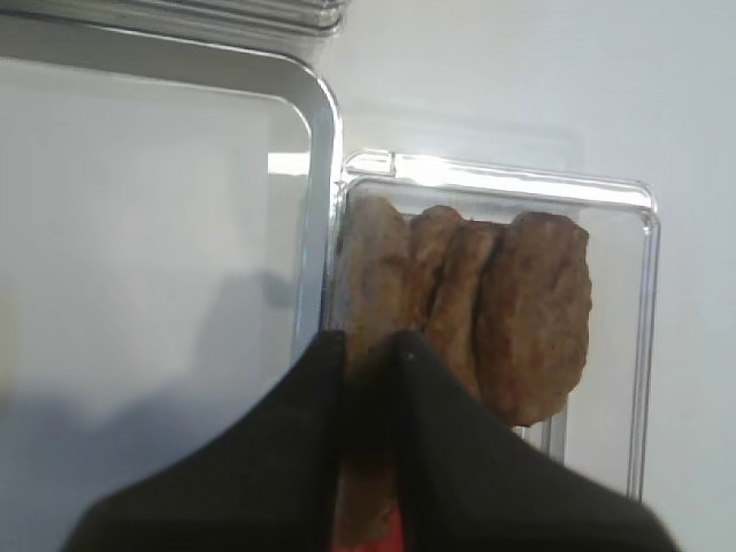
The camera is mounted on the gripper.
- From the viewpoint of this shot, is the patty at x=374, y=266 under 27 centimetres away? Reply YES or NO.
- YES.
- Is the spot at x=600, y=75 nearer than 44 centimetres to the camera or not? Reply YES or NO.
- YES.
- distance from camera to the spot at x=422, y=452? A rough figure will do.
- About 7 centimetres from the camera.
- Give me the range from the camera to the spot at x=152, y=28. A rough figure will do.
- Looks like 21 centimetres.
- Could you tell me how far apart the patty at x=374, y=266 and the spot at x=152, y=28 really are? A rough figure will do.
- Around 15 centimetres.
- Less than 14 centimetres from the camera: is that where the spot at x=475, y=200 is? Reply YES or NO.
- NO.
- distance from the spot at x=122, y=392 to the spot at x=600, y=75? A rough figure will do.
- The distance is about 27 centimetres.
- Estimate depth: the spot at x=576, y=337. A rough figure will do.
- About 25 centimetres.
